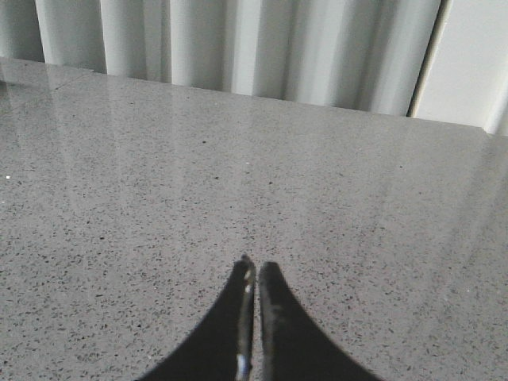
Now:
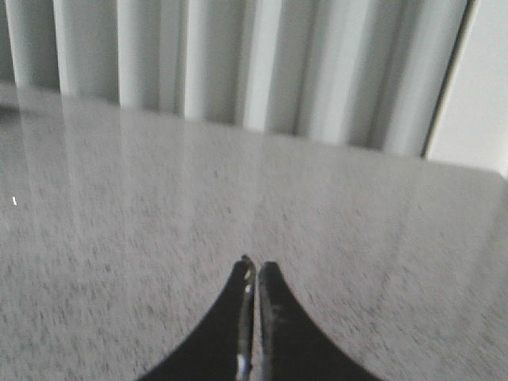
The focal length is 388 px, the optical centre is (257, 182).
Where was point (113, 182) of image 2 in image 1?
[103, 155]
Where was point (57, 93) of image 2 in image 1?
[42, 64]
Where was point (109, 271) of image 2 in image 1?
[103, 240]
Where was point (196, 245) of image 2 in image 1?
[185, 213]
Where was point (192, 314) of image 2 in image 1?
[182, 277]
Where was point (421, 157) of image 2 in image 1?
[407, 117]
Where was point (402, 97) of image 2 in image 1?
[388, 56]
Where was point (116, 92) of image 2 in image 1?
[101, 60]
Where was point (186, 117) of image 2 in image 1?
[174, 85]
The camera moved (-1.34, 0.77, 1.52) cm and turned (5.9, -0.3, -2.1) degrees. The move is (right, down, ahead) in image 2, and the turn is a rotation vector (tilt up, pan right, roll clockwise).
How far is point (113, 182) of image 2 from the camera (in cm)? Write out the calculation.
Same point in image 1: (103, 155)
Lens distortion: small
Corrected for the turn = (103, 155) rotated by (-5.9, 0.3, 2.1) degrees = (106, 189)
Parallax in x = 106 - 113 = -7 px, too small to triangulate
Depth by eye ~ 43.8 cm
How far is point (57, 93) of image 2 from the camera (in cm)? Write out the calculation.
Same point in image 1: (42, 64)
Lens distortion: small
Corrected for the turn = (42, 64) rotated by (-5.9, 0.3, 2.1) degrees = (54, 99)
Parallax in y = 99 - 93 = 6 px, too small to triangulate
Depth by eye ~ 74.6 cm
